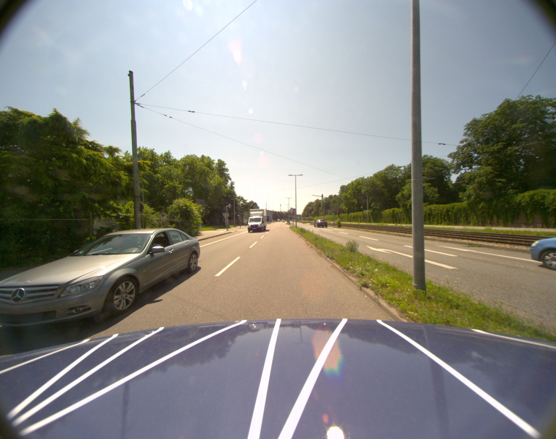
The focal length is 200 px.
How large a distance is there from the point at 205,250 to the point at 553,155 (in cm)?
3468

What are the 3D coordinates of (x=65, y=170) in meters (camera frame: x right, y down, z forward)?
(-8.63, -2.07, 7.88)

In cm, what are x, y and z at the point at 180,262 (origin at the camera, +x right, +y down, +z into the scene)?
(-271, 111, 535)

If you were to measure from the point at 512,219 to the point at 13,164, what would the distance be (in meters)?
34.7

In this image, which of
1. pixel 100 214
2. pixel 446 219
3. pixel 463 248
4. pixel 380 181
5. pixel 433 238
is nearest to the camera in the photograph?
pixel 463 248

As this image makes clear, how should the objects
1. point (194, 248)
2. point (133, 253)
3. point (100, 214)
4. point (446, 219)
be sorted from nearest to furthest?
point (133, 253)
point (194, 248)
point (100, 214)
point (446, 219)

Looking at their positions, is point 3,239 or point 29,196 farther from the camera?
point 29,196

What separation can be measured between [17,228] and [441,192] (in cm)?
5321

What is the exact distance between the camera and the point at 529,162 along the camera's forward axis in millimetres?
20492

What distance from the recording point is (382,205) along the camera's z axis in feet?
150

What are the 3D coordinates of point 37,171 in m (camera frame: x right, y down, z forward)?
(-9.05, -1.88, 7.30)

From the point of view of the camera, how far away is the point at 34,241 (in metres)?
7.47

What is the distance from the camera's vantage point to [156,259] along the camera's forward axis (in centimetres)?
427

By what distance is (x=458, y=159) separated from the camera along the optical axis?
25857mm

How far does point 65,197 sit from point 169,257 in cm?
992

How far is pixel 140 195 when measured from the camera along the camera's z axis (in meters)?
13.1

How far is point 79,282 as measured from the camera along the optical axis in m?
3.11

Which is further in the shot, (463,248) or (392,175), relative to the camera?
(392,175)

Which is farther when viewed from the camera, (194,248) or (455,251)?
(455,251)

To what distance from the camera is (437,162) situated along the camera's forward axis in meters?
38.8

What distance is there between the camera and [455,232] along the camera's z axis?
60.2ft

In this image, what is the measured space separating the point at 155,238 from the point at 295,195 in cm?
2748

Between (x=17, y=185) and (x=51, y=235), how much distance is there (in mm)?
4364
